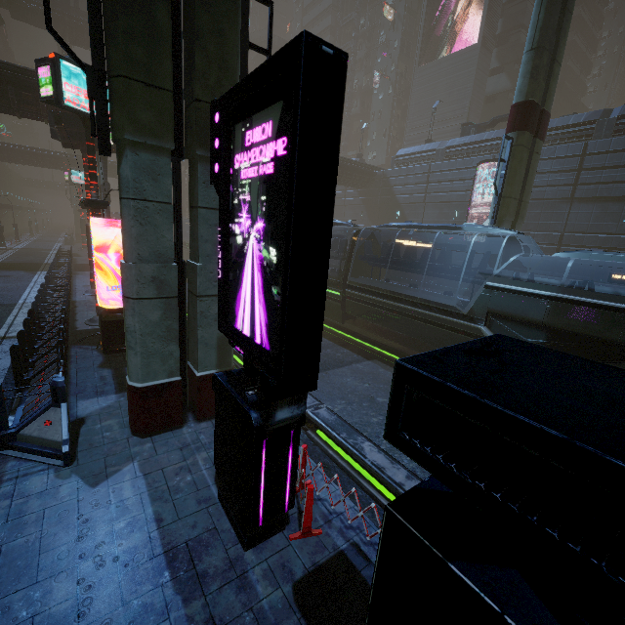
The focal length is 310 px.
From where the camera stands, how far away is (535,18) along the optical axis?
11930 mm

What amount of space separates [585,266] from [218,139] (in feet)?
87.1

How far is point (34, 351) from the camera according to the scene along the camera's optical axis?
962 cm

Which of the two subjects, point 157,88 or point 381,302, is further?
point 381,302

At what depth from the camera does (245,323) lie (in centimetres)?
423

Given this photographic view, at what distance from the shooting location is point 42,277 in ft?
70.2

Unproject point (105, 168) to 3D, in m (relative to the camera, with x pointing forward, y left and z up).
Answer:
(21.80, 14.41, 10.05)

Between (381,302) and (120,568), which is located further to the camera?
(381,302)

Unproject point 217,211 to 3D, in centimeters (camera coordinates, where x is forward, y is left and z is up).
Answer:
(634, 193, 205)

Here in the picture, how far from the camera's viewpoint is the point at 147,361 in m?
6.21

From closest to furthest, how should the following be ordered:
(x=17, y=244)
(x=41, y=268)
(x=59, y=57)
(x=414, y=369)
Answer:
(x=414, y=369) → (x=59, y=57) → (x=41, y=268) → (x=17, y=244)

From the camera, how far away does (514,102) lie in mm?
12750

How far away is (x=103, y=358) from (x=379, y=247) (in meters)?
13.2

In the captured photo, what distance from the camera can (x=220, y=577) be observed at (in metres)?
4.09

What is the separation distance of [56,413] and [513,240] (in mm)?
17308

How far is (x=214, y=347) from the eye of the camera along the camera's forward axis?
22.9 ft

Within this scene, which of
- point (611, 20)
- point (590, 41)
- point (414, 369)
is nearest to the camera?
point (414, 369)

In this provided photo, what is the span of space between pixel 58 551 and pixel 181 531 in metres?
1.55

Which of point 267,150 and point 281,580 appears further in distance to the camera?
point 281,580

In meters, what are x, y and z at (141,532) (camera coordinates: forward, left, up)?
(4.58, 2.51, -3.23)

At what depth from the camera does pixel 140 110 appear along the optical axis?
17.0ft

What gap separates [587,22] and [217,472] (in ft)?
239

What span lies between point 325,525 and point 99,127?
742 cm
